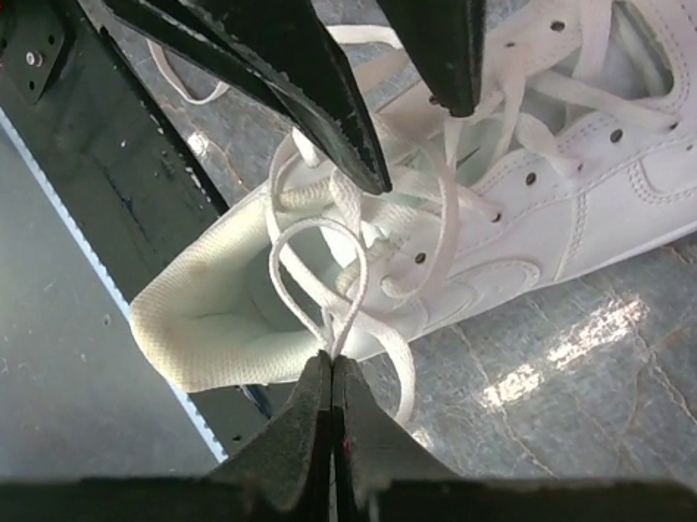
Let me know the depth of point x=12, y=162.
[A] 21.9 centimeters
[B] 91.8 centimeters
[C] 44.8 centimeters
[C] 44.8 centimeters
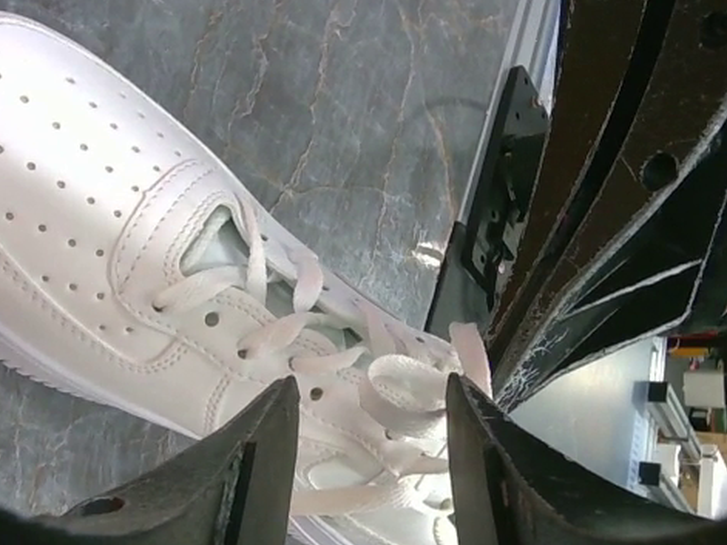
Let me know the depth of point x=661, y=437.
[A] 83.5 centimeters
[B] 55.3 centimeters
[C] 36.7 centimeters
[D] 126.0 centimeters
[A] 83.5 centimeters
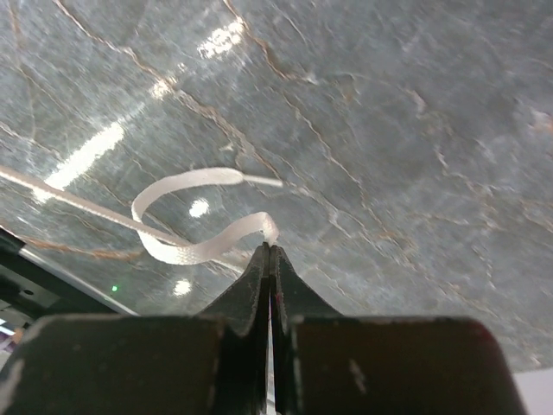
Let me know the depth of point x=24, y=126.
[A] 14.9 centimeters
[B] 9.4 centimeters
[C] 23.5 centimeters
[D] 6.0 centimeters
[A] 14.9 centimeters
